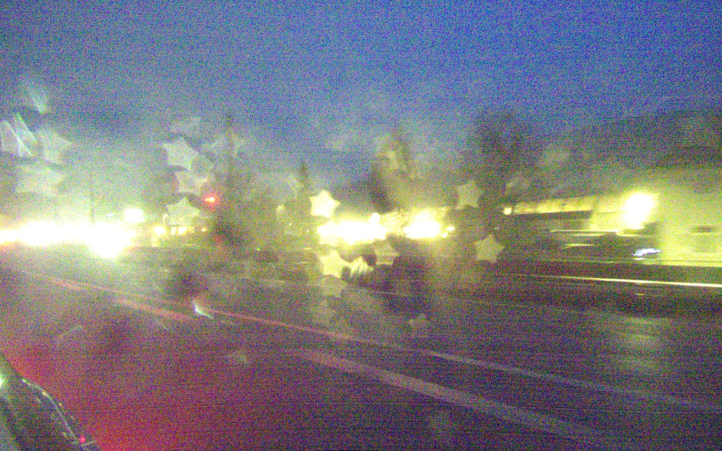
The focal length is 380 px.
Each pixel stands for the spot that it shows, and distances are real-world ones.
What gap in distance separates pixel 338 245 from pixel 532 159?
128 ft

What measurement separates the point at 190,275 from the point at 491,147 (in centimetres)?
4453

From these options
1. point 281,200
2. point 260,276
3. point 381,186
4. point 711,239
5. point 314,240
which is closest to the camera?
point 260,276

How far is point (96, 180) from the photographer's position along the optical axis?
168ft

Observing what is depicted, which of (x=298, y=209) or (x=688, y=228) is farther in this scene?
(x=298, y=209)

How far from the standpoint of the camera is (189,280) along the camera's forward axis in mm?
11933

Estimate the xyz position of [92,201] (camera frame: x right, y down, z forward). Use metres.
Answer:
(-35.65, -2.97, 50.88)

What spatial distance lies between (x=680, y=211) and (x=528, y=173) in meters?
18.5

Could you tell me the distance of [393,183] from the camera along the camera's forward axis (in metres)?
46.4

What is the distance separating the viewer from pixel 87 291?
9.79 metres

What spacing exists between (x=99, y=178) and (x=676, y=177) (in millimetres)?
63679

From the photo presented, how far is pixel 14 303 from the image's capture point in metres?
8.06

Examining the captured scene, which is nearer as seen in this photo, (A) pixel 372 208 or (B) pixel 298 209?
(A) pixel 372 208

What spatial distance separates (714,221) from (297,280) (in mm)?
30615

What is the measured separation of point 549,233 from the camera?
2116 inches

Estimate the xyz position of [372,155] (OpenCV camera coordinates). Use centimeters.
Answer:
(228, -915, 5087)

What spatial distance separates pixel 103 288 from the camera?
1023cm

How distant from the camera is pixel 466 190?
49.4m

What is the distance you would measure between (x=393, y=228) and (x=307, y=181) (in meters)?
28.3

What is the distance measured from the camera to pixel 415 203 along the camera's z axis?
4950 centimetres

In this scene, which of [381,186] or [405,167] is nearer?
[405,167]

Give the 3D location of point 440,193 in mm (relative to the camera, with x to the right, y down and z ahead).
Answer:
(12208, -4246, 53666)

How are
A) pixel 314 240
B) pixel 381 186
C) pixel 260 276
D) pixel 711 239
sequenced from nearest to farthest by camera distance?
pixel 260 276
pixel 711 239
pixel 381 186
pixel 314 240
